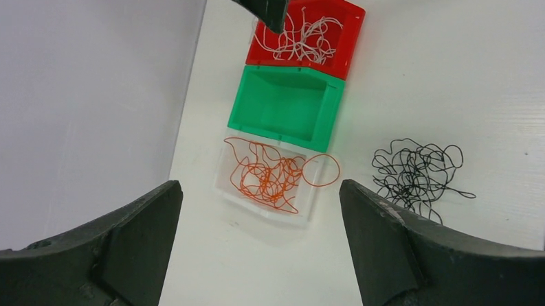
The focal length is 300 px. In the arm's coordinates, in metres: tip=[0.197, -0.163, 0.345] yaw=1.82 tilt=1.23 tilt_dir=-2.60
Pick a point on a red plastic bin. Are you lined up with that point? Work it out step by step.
Red plastic bin: pixel (324, 5)
Where the gripper would land, going straight down: (415, 206)
Offset right in the image ≈ -0.084 m
Offset up in the image ≈ 0.323 m
Image right, in the arm's axes = (cos(yaw), sin(yaw)) = (cos(1.82), sin(1.82)) = (-0.247, 0.969)
Image up, in the arm's axes = (-sin(yaw), cos(yaw)) = (-0.969, -0.247)
Move = offset right × image right + offset up × image up = -0.084 × (-0.247, 0.969) + 0.323 × (-0.969, -0.247) = (-0.292, -0.161) m
Target = tip + move = (0.197, -0.163) + (-0.292, -0.161) = (-0.095, -0.324) m
Distance to move = √((-0.292)² + (-0.161)²) = 0.333 m
Lined up (within 0.02 m)? 0.333 ≥ 0.02, so no
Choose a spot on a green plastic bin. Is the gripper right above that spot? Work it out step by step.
Green plastic bin: pixel (288, 98)
Where the gripper would land, going straight down: (415, 206)
Offset right in the image ≈ -0.198 m
Offset up in the image ≈ 0.209 m
Image right, in the arm's axes = (cos(yaw), sin(yaw)) = (cos(1.82), sin(1.82)) = (-0.247, 0.969)
Image up, in the arm's axes = (-sin(yaw), cos(yaw)) = (-0.969, -0.247)
Move = offset right × image right + offset up × image up = -0.198 × (-0.247, 0.969) + 0.209 × (-0.969, -0.247) = (-0.154, -0.243) m
Target = tip + move = (0.197, -0.163) + (-0.154, -0.243) = (0.043, -0.406) m
Distance to move = √((-0.154)² + (-0.243)²) = 0.288 m
Lined up (within 0.02 m)? 0.288 ≥ 0.02, so no
